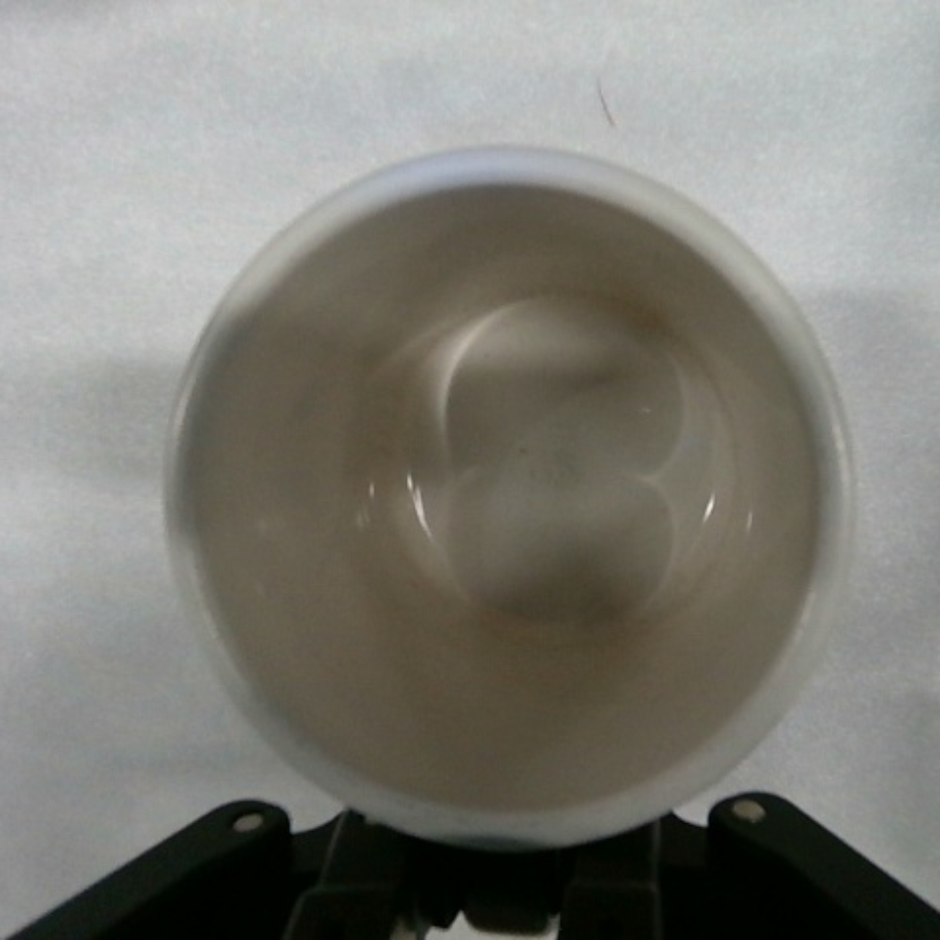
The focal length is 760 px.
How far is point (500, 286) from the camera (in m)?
0.153
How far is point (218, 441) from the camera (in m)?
0.112
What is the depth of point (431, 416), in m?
0.170
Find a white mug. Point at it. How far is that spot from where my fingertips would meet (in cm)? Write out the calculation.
Where the fingertips would meet: at (516, 749), depth: about 16.4 cm
White mug: at (512, 504), depth: about 17.2 cm
Ahead = object depth - fingertip depth = 17.2 - 16.4 = 0.8 cm
Right of the fingertips: about -0.2 cm
Down from the fingertips: about -5.3 cm
Distance = sqrt(ahead^2 + right^2 + down^2) = sqrt(0.8^2 + (-0.2)^2 + (-5.3)^2) = 5.4 cm
